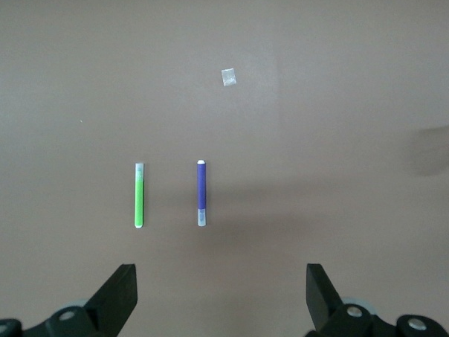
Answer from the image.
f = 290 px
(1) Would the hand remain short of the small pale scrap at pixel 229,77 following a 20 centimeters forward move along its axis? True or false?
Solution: True
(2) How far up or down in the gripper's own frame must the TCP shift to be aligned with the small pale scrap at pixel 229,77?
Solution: Up 18.7 centimeters
